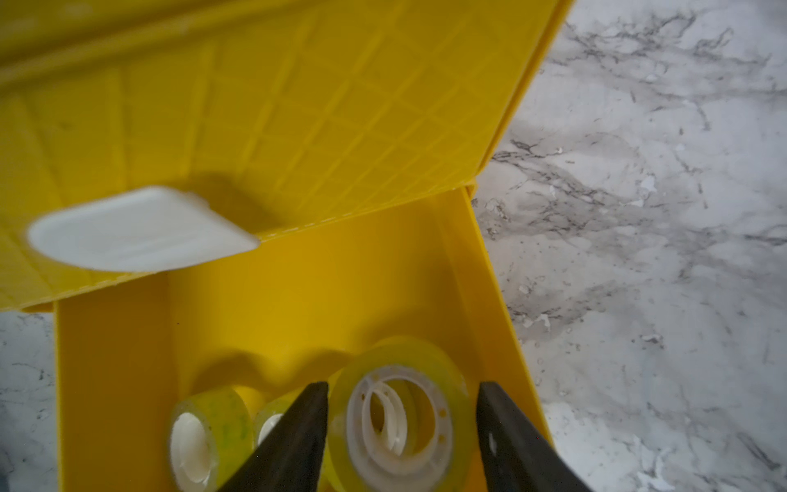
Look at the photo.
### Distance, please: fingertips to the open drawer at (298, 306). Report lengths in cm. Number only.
9.5

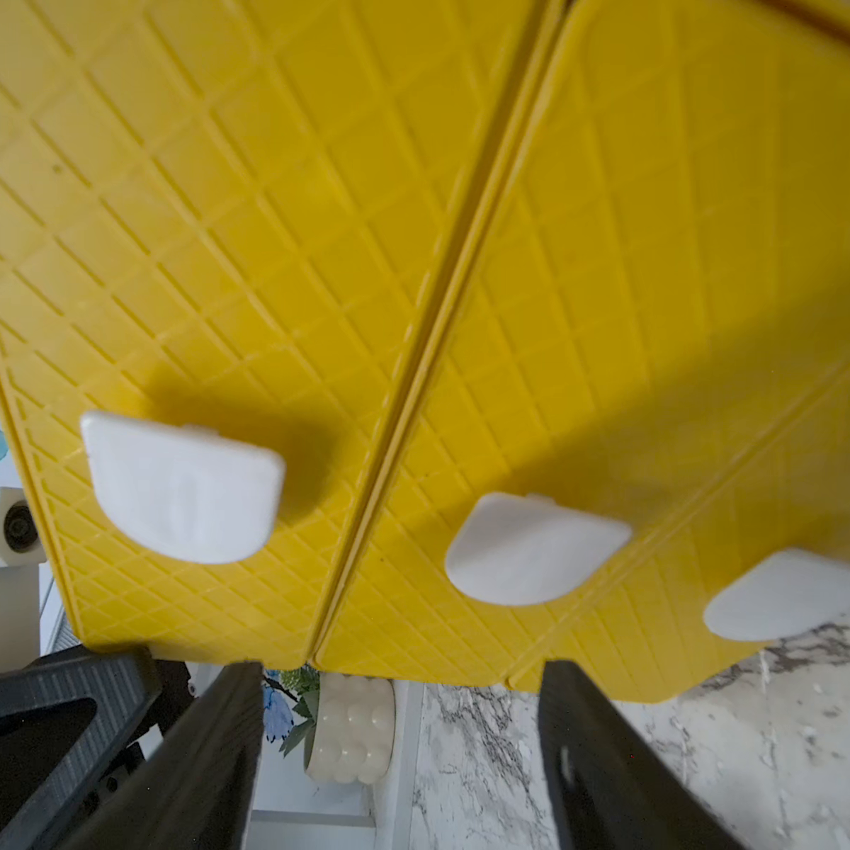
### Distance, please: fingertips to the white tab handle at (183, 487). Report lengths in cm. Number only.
5.5

